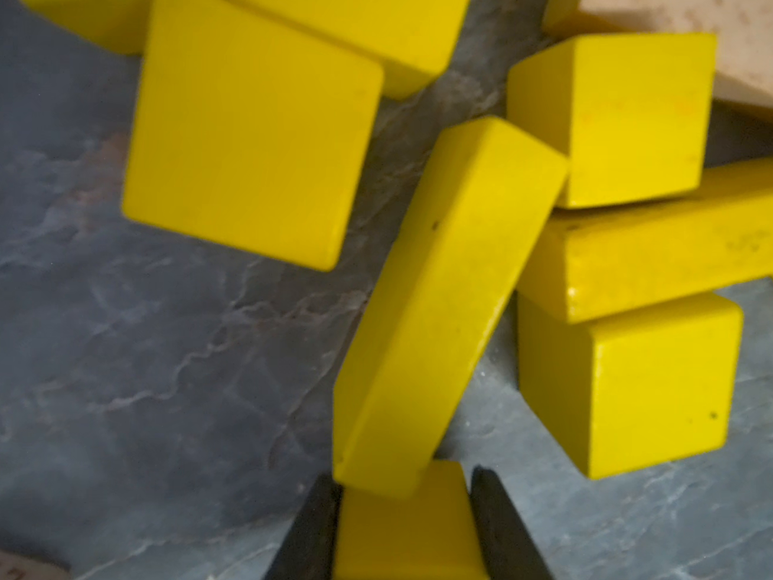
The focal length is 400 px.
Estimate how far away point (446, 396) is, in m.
0.067
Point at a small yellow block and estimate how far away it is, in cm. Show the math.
Position in the image: (406, 560)
Opposite edges: (336, 546), (479, 546)
Span in pixels = 479 − 336 = 143 px
Real span ≈ 2.6 cm
Depth = focal length × real span / span in pixels = 400 × 2.6 / 143 = 7.3 cm
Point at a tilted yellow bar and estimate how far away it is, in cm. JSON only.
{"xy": [443, 303], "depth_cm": 6.2}
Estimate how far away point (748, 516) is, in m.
0.133
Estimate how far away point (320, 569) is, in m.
0.070
